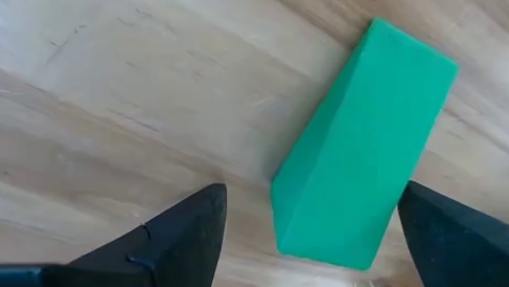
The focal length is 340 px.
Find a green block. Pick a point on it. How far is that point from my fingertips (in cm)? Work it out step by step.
Where the fingertips would meet: at (316, 195), depth ≈ 10.9 cm
Green block: at (341, 179), depth ≈ 9.2 cm
Forward = object depth - fingertip depth = 9.2 - 10.9 = -1.7 cm
Right of the fingertips ≈ 0.5 cm
Down from the fingertips ≈ -0.7 cm
Total distance = √(forward² + right² + down²) = √((-1.7)² + 0.5² + (-0.7)²) = 1.9 cm
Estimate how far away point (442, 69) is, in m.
0.090
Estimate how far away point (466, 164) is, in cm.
12.4
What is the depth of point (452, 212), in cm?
8.1
